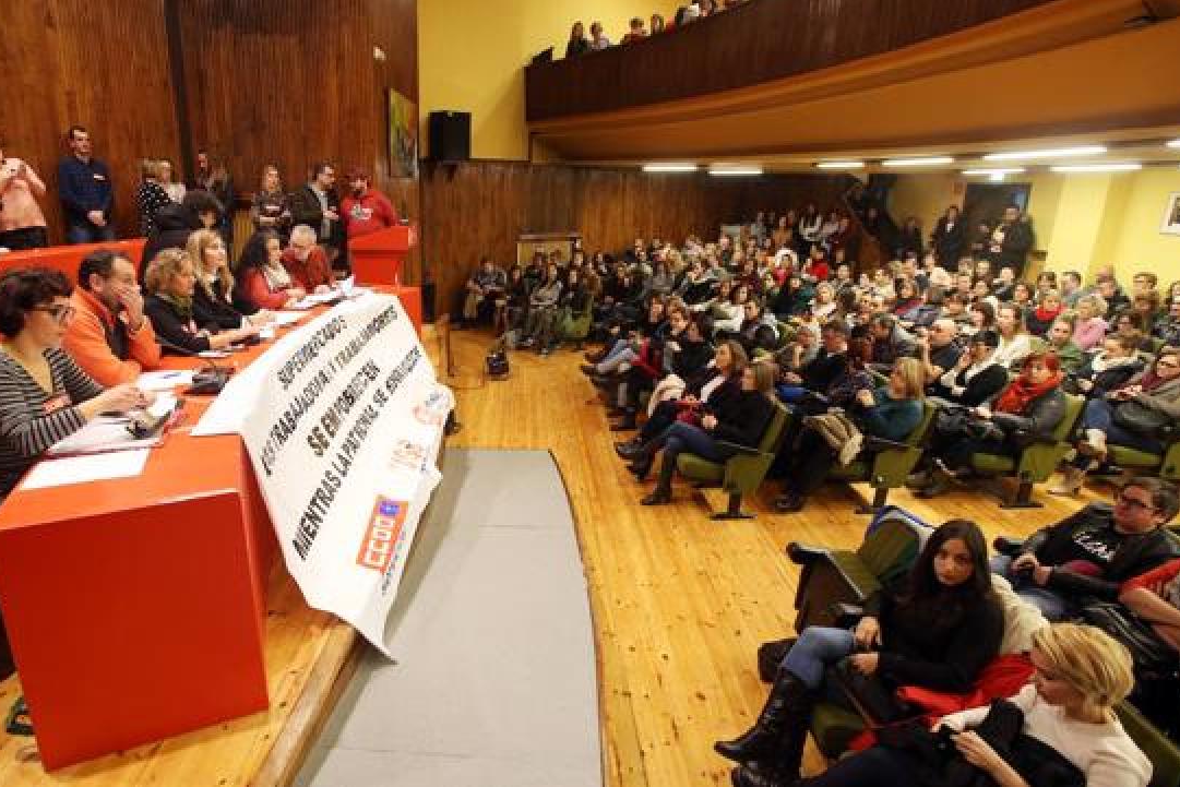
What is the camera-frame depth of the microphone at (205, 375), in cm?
234.4
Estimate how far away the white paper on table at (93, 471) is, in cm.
164.0
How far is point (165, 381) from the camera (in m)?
2.482
